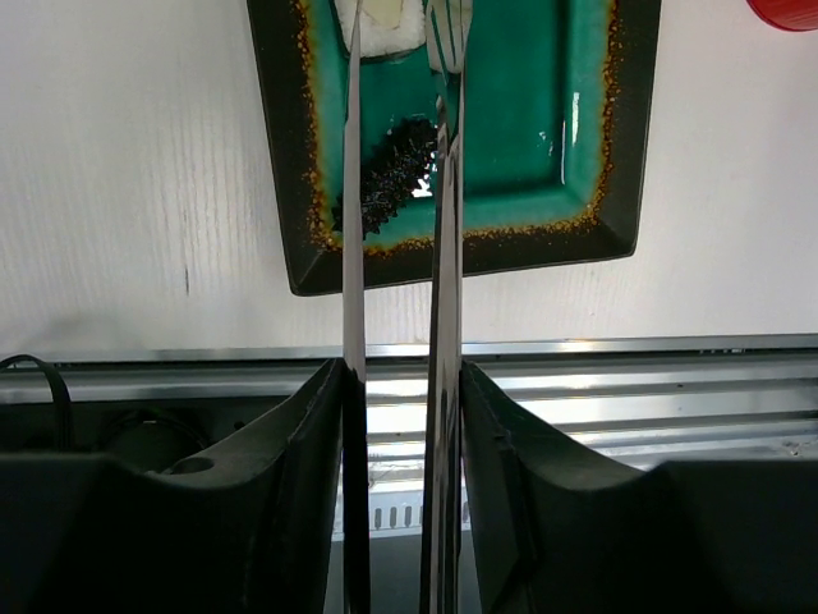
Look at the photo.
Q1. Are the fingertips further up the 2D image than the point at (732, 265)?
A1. no

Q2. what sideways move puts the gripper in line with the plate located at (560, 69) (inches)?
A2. right by 3.2in

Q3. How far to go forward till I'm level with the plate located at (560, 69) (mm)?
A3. roughly 193mm

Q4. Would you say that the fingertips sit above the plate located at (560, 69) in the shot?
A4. no

